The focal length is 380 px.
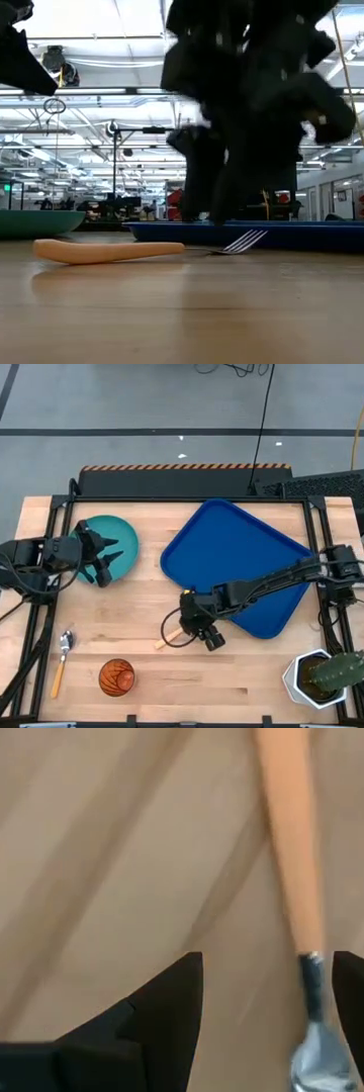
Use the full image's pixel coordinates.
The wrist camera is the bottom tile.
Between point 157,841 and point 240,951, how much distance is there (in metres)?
0.05

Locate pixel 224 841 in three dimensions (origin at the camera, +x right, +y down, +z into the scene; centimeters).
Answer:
(1.7, -2.7, 14.5)

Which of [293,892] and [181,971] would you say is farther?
[293,892]

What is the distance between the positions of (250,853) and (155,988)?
0.265 feet

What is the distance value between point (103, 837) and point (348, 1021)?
112mm

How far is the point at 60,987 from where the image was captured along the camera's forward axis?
0.486 feet

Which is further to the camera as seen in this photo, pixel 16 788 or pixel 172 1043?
pixel 16 788

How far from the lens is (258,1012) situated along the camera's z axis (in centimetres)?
13.5

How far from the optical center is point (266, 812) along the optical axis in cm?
14.4

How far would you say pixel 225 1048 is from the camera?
0.444 ft

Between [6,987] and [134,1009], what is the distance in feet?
0.33

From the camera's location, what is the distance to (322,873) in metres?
0.14

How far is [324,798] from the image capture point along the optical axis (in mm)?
141

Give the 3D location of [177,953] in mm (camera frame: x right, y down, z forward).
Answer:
(-1, 17, 143)

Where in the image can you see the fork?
[296, 890]

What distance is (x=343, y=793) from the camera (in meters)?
0.14

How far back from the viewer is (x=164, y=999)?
0.244 feet
